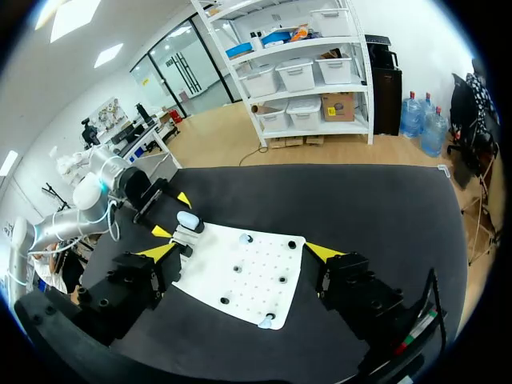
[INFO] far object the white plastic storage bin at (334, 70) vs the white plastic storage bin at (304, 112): The white plastic storage bin at (304, 112)
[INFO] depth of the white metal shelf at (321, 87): 110.4 centimetres
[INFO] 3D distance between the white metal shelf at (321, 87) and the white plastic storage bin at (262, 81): 50.0 centimetres
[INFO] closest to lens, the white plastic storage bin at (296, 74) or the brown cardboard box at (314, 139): The white plastic storage bin
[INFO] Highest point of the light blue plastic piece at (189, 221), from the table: 6.0 centimetres
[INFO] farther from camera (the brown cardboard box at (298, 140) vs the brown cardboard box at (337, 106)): The brown cardboard box at (298, 140)
